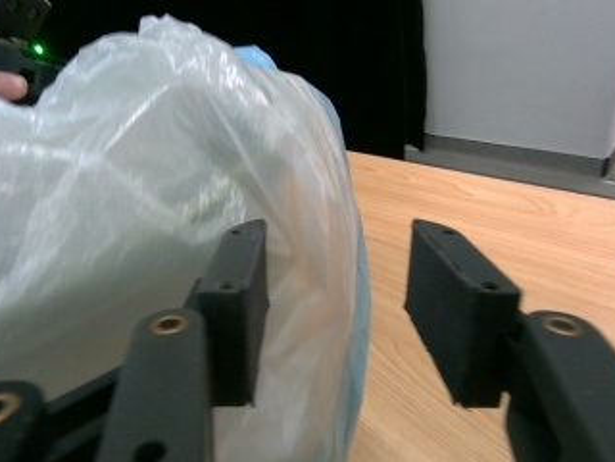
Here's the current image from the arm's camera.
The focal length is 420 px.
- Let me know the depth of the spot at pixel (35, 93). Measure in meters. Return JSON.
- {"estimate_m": 0.25}
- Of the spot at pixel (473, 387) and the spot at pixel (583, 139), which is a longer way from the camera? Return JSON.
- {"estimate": "spot at pixel (583, 139)"}
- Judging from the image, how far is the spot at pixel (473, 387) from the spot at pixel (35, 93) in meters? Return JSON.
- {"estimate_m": 0.29}
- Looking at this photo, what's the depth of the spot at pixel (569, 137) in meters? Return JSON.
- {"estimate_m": 1.61}
